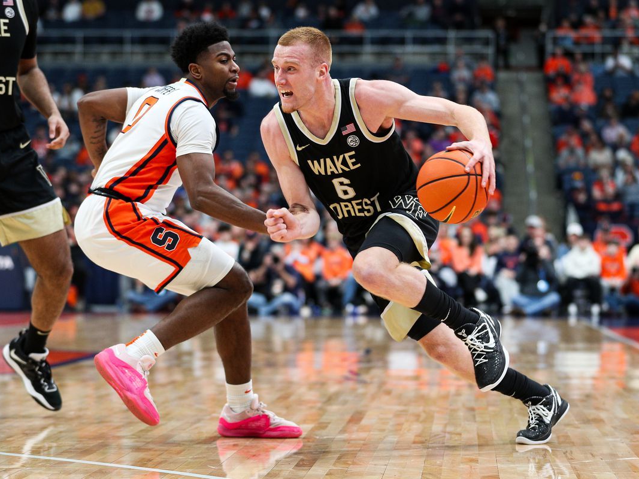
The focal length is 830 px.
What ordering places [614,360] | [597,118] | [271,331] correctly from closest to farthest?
[614,360] → [271,331] → [597,118]

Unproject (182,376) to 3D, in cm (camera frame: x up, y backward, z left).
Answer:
(-99, -596, 99)

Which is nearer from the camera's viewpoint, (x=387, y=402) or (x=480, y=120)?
(x=480, y=120)

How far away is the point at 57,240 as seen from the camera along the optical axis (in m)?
4.41

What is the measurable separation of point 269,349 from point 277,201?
6793mm

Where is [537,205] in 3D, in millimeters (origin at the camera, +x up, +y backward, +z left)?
(671, -16472, -4323)

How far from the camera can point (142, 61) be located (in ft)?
66.4

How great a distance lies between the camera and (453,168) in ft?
11.9

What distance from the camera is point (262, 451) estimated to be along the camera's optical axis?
148 inches

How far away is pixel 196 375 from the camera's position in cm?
602

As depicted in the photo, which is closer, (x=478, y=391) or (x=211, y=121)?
(x=211, y=121)

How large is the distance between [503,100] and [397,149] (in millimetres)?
16108

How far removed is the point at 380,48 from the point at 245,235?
8.59 metres

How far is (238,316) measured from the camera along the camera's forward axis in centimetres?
412

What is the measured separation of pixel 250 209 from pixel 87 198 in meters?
0.81

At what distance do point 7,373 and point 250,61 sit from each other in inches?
589

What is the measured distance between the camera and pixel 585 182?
601 inches

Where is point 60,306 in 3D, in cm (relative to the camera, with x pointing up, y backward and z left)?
(-37, -456, 143)

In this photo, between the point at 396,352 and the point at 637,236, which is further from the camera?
the point at 637,236

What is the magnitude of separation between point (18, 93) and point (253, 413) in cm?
216

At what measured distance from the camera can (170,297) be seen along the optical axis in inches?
490

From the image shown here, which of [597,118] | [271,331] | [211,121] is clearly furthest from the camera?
[597,118]

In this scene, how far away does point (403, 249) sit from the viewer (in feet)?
12.5
